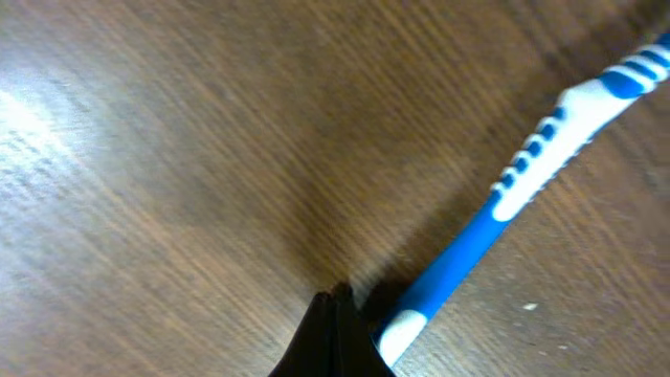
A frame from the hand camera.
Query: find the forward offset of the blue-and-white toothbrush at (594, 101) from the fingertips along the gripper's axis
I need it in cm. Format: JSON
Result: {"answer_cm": 0.6}
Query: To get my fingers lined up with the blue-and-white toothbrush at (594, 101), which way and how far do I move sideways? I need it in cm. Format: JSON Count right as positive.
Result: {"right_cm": 5.9}
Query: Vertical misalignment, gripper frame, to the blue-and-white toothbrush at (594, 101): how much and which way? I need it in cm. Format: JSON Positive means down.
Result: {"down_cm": -5.7}
